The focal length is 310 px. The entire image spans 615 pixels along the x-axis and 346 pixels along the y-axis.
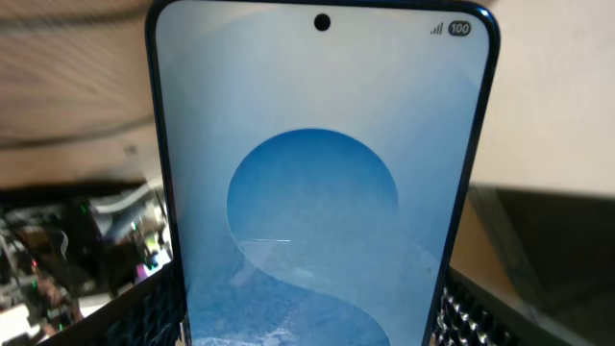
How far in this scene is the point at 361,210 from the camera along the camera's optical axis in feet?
0.254

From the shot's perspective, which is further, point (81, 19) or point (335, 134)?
point (81, 19)

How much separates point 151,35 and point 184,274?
0.200 feet

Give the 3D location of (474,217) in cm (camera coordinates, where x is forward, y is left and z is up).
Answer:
(95.5, -50.4, -13.7)

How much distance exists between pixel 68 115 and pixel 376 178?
30.2 cm

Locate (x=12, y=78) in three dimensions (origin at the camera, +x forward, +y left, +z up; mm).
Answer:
(196, 189, 60)

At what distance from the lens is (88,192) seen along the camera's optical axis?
1.588 feet

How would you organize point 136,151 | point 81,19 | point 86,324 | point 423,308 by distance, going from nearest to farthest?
point 86,324
point 423,308
point 81,19
point 136,151

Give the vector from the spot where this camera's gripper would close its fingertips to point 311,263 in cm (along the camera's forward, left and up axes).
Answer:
(-1.2, -0.1, 1.0)

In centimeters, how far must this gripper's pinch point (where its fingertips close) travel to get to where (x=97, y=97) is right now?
26.3

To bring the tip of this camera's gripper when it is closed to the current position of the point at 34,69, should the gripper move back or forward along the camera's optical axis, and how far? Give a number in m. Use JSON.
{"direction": "forward", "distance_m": 0.102}

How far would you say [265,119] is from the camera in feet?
0.234

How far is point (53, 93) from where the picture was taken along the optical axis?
22.9 cm

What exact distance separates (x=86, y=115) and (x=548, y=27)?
60.0 cm

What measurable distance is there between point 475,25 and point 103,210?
569mm

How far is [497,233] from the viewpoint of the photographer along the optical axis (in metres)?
1.031

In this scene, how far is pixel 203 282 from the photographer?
87mm

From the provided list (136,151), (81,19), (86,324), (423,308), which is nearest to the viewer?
(86,324)

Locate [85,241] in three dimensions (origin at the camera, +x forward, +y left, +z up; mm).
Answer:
(442, 322, -98)

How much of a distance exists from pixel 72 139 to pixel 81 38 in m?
0.173

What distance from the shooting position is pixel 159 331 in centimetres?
8.0

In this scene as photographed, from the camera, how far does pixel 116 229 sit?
1.632ft

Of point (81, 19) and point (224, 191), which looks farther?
point (81, 19)

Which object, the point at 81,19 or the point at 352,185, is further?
the point at 81,19

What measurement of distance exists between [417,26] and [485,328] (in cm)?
6.4

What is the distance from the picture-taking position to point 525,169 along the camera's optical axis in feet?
2.166

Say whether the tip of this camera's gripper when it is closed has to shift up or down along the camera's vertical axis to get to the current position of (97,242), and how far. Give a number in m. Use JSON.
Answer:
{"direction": "down", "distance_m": 0.068}
